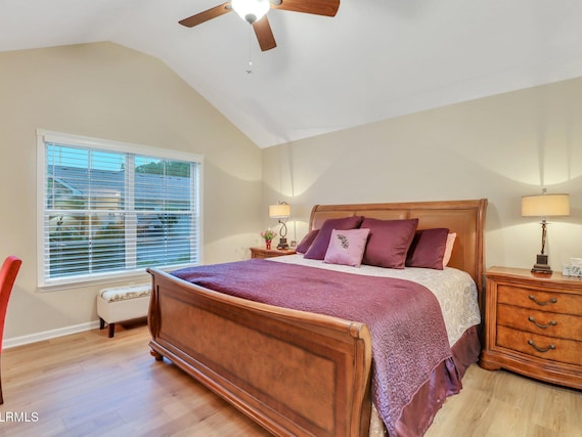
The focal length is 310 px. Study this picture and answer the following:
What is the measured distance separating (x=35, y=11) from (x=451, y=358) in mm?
3963

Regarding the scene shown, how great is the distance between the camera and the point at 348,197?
4088mm

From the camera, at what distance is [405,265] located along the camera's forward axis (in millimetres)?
2974

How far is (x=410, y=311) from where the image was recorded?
1.81m

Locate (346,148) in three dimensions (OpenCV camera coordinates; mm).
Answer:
(724, -915, 4107)

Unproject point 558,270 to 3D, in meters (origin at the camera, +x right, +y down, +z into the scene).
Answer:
(2.29, 0.45, 2.71)

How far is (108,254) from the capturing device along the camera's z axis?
3.62 meters

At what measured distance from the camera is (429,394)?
184cm

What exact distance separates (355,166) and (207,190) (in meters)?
2.11

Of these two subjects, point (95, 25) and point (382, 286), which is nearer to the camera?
point (382, 286)

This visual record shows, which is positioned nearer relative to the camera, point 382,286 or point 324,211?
point 382,286

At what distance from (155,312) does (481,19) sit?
3.55m

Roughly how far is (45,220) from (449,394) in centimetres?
391

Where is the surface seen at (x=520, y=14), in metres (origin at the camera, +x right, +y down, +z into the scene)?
(1.67, -1.49, 2.31)

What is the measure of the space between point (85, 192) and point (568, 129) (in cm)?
469

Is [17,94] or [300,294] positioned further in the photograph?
[17,94]

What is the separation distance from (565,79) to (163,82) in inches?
165

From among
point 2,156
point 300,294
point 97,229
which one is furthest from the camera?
point 97,229

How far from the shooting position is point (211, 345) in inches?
84.6

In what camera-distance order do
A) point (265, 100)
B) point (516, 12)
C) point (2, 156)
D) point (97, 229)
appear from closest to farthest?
1. point (516, 12)
2. point (2, 156)
3. point (97, 229)
4. point (265, 100)

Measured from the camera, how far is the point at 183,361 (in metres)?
2.37

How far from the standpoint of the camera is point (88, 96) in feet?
11.0

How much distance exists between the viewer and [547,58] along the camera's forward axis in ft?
8.43
